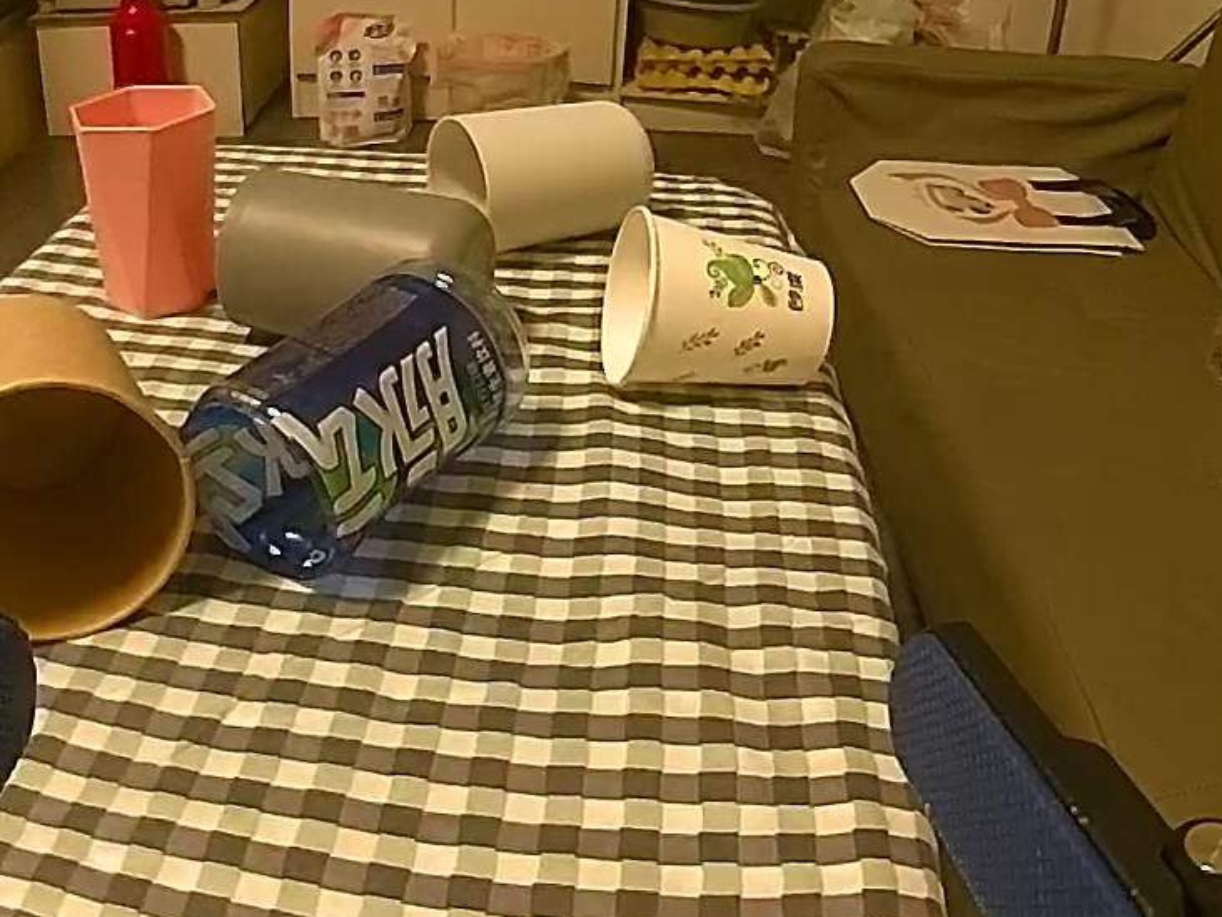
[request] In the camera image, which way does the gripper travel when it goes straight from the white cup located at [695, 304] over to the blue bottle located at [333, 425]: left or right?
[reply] Left.
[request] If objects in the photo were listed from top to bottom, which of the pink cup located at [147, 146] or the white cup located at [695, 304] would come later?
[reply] The white cup.
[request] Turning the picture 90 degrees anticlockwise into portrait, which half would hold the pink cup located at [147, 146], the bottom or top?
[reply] Bottom.
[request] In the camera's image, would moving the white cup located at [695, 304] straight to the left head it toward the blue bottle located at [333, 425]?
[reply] Yes.
